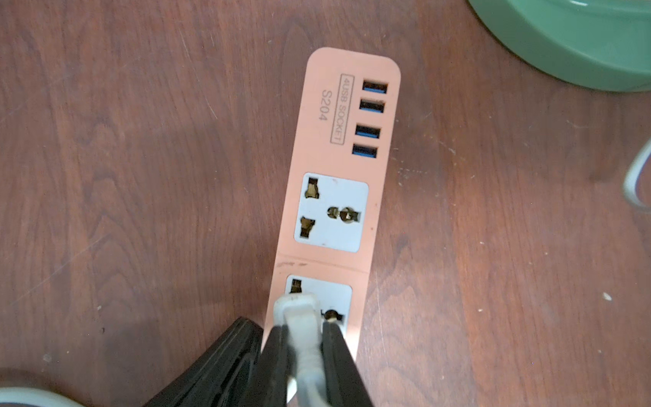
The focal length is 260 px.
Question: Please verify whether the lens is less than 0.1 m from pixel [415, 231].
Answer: no

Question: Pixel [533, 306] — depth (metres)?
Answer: It's about 0.176 m away.

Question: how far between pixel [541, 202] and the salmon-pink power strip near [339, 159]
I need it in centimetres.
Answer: Around 13.2 cm.

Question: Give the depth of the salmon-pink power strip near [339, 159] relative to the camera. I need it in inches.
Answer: The camera is 6.4 in from the salmon-pink power strip near [339, 159].

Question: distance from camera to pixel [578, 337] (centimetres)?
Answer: Approximately 17.7 cm.

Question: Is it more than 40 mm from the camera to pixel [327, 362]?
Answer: yes

